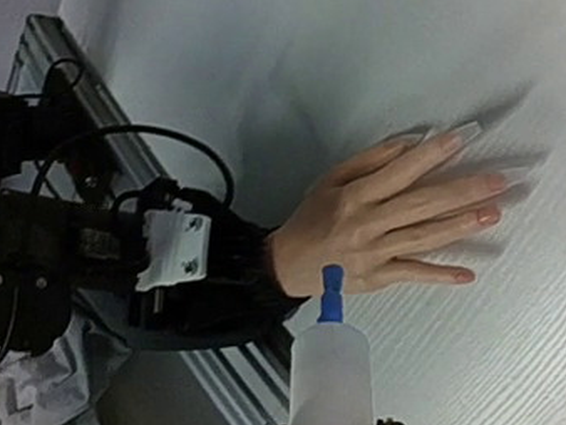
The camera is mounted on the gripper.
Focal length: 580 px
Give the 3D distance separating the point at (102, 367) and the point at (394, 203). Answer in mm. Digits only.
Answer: 366
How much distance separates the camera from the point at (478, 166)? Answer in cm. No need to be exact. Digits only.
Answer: 33
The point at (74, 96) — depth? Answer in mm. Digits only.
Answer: 629
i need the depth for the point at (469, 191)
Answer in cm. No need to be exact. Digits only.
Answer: 31
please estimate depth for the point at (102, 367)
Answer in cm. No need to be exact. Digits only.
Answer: 55
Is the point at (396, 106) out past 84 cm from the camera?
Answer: No
